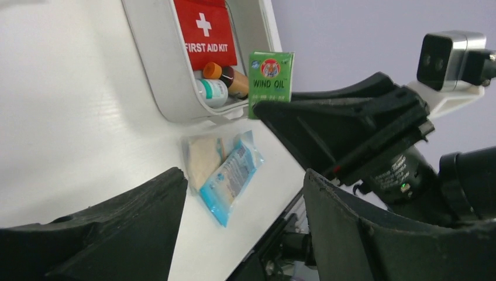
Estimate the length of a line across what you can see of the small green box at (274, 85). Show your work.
Real size ≈ 3.4 cm
Endpoints: (249, 85), (291, 86)
Apparent size = √((291 - 249)² + (86 - 85)²) = 42 px
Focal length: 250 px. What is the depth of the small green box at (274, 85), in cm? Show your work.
Depth = focal length × real size / apparent size = 250 × 3.4 / 42 = 20.2 cm
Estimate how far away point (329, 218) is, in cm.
9.5
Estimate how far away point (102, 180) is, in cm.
29.0
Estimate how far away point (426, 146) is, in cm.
66.2
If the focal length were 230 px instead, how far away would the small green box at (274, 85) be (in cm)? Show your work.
Depth = focal length × real size / apparent size = 230 × 3.4 / 42 = 18.6 cm
